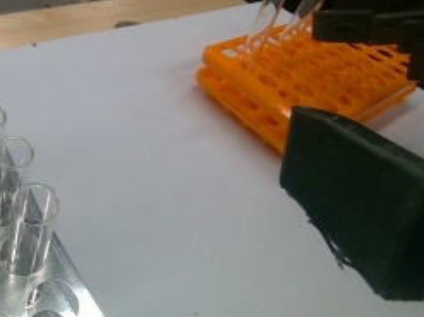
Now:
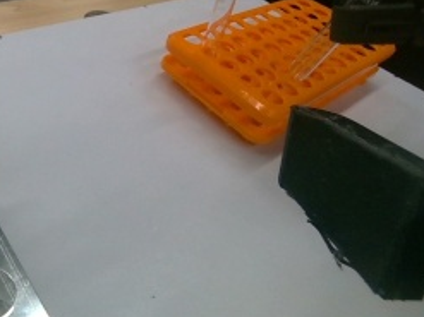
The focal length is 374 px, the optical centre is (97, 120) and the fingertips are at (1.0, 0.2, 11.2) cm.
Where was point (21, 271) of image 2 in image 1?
[82, 283]
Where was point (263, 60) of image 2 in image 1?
[301, 76]
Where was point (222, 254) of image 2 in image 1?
[261, 271]
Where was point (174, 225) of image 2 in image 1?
[212, 239]
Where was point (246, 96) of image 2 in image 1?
[284, 112]
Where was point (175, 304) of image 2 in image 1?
out of view
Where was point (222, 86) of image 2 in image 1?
[259, 101]
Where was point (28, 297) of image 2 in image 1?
[90, 307]
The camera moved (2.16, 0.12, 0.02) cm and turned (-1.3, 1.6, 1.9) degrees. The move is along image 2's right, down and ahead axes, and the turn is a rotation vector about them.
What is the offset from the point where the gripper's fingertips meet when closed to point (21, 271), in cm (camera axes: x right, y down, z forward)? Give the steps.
Match in image 1: (82, 283)
Lens distortion: small
Without the rotation = (82, 283) rotated by (1.3, -1.6, -1.9) degrees = (77, 274)
Parallax in x = 77 - 21 = 56 px
Pixels from centre = 77 - 97 = -20 px
Depth = (focal length · move right - pixels from centre · move ahead) / parallax = (374 · 2.16 - (-20) · 0.02) / 56 = (807.84 - (-0.4)) / 56 = 808.24 / 56 = 14.4 cm
Right of the camera = (x - centre x) · depth / focal length = (21 - 97) · 14.4 / 374 = -2.9 cm
Down from the camera = (y - centre y) · depth / focal length = (271 - 120) · 14.4 / 374 = 5.8 cm
From the fingertips = (right, down, depth) - fingertips = (-2.9, 5.8, 14.4) - (1.0, 0.2, 11.2) = (-3.9, 5.6, 3.2) cm
Would the fingertips close on that exact spot? no
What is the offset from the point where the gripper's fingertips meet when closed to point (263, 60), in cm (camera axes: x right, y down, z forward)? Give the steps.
Match in image 1: (301, 76)
Lens distortion: small
Without the rotation = (301, 76) rotated by (1.3, -1.6, -1.9) degrees = (287, 62)
Parallax in x = 287 - 263 = 24 px
Pixels from centre = 287 - 97 = 190 px
Depth = (focal length · move right - pixels from centre · move ahead) / parallax = (374 · 2.16 - 190 · 0.02) / 24 = (807.84 - 3.8) / 24 = 804.04 / 24 = 33.5 cm
Right of the camera = (x - centre x) · depth / focal length = (263 - 97) · 33.5 / 374 = 14.9 cm
Down from the camera = (y - centre y) · depth / focal length = (60 - 120) · 33.5 / 374 = -5.4 cm
From the fingertips = (right, down, depth) - fingertips = (14.9, -5.4, 33.5) - (1.0, 0.2, 11.2) = (13.9, -5.6, 22.3) cm
Would the fingertips close on that exact spot? no
